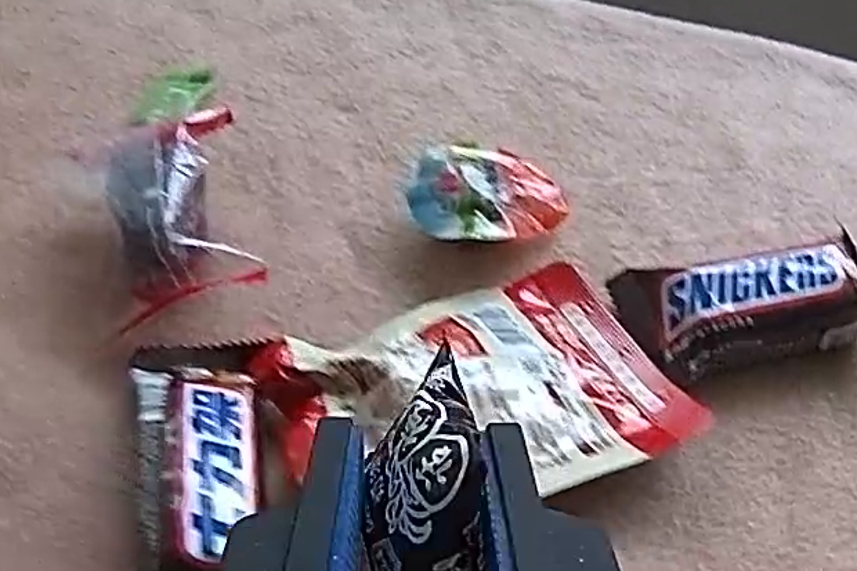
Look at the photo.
physical length of the round blue candy: 5 cm.
distance the round blue candy @ x=478, y=192 to the blue-and-white chocolate bar @ x=202, y=462: 11 cm.
farther from lens, the Snickers or the small black-and-white sachet: The Snickers.
dist the Snickers @ x=748, y=303 to the red-and-white pouch @ x=541, y=365: 6 cm.
shallower of the round blue candy and the red-and-white pouch: The red-and-white pouch.
